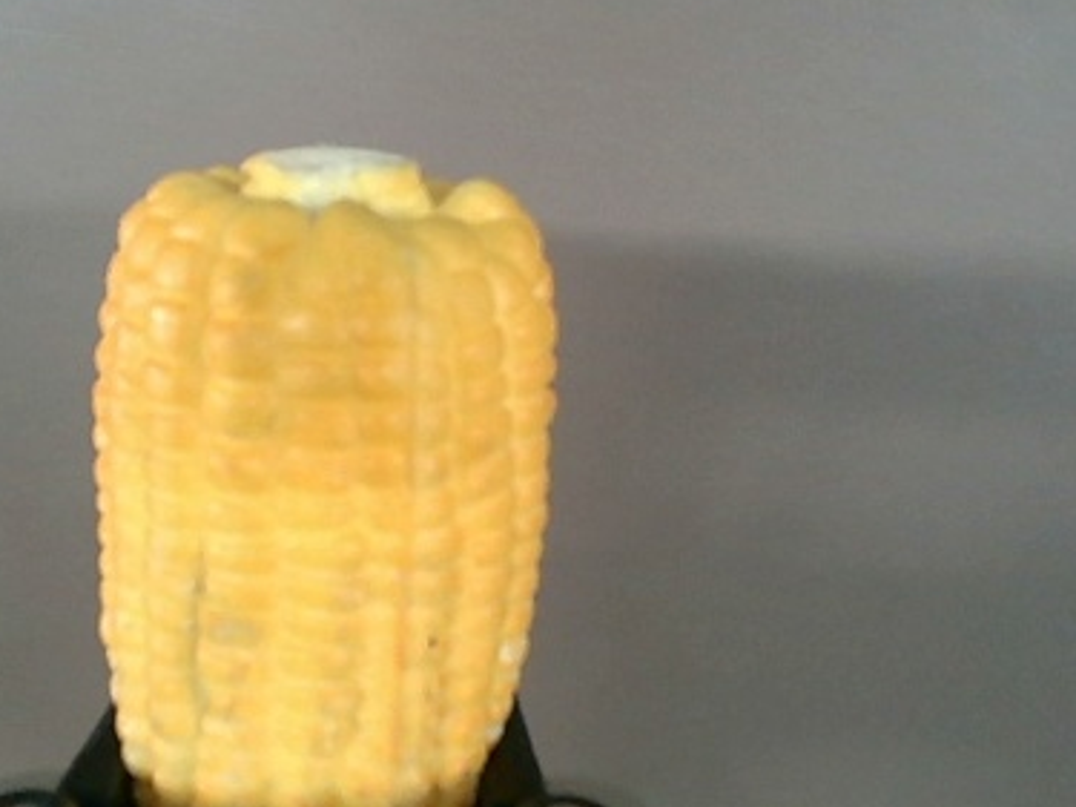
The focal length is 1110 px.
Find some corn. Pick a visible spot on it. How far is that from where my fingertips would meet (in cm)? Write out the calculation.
Where the fingertips would meet: pixel (327, 730), depth ~ 16.4 cm
Corn: pixel (325, 357), depth ~ 10.3 cm
Forward = object depth - fingertip depth = 10.3 - 16.4 = -6.1 cm
Right of the fingertips ~ 0.4 cm
Down from the fingertips ~ -5.7 cm
Distance = sqrt(forward**2 + right**2 + down**2) = sqrt((-6.1)**2 + 0.4**2 + (-5.7)**2) = 8.4 cm
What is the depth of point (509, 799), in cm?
12.2
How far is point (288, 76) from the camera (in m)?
0.24
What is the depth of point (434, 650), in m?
0.11
